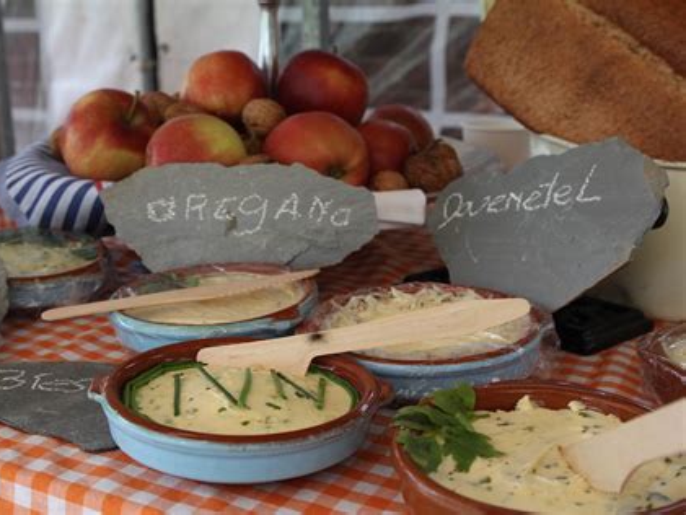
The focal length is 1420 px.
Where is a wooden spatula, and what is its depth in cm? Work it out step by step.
Pixel: (367, 334)
Endpoints: (201, 360), (527, 305)
Span in the image = √((527 - 201)² + (360 - 305)²) = 331 px
Physical span ≈ 17.3 cm
Depth = focal length × physical span / span in the image = 1420 × 17.3 / 331 = 74.2 cm
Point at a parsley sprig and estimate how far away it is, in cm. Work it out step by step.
Pixel: (444, 431)
Endpoints: (393, 422), (501, 453)
Span in the image = √((501 - 393)² + (453 - 422)²) = 112 px
Physical span ≈ 5.3 cm
Depth = focal length × physical span / span in the image = 1420 × 5.3 / 112 = 67.2 cm
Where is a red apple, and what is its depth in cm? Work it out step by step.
Pixel: (320, 145)
Endpoints: (271, 131), (367, 162)
Span in the image = √((367 - 271)² + (162 - 131)²) = 101 px
Physical span ≈ 7.1 cm
Depth = focal length × physical span / span in the image = 1420 × 7.1 / 101 = 99.8 cm
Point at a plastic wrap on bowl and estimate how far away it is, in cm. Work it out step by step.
Pixel: (448, 357)
Endpoints: (302, 325), (543, 360)
Span in the image = √((543 - 302)² + (360 - 325)²) = 244 px
Physical span ≈ 13.0 cm
Depth = focal length × physical span / span in the image = 1420 × 13.0 / 244 = 75.7 cm
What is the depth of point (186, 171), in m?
0.965
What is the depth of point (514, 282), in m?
0.886
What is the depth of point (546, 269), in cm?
87.2
